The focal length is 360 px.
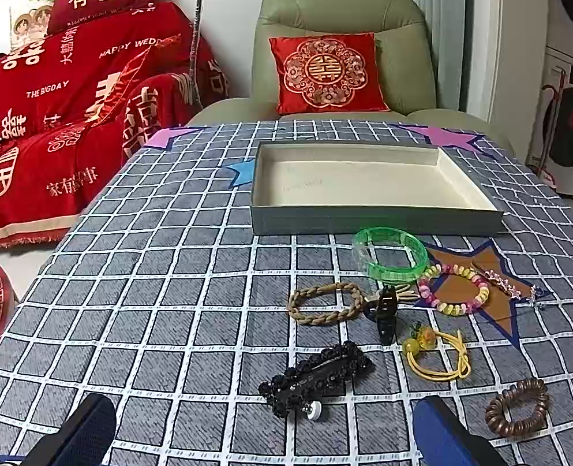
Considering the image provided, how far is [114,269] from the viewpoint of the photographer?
1.096 feet

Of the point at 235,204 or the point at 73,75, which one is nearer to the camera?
the point at 235,204

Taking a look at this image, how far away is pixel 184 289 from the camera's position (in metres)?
0.308

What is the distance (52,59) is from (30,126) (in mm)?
394

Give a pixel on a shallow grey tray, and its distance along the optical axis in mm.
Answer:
(374, 181), 482 mm

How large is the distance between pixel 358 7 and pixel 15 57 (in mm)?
1824

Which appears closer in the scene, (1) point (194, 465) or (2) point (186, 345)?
(1) point (194, 465)

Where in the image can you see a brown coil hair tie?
(519, 406)

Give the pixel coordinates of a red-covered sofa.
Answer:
[40, 108]

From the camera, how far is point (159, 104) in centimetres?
106.9

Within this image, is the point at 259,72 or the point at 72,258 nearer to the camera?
the point at 72,258

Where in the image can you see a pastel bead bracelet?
(455, 290)

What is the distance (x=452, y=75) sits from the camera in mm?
1357

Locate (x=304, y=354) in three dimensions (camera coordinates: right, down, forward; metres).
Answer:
(0.014, 0.087, 0.247)

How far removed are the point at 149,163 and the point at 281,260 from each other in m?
0.365

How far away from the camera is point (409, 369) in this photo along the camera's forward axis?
230 mm

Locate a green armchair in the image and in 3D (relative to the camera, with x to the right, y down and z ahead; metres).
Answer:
(340,15), at (0.240, -0.945, 1.321)

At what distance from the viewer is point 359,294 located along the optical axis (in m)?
0.291

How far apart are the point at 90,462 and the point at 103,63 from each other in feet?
6.203

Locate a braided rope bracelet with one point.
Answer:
[325,302]

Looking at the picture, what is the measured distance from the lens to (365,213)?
0.360m

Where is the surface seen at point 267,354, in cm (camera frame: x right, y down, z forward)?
(-1.3, 8.8, 24.7)

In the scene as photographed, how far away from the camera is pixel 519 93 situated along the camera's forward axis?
1.201 metres
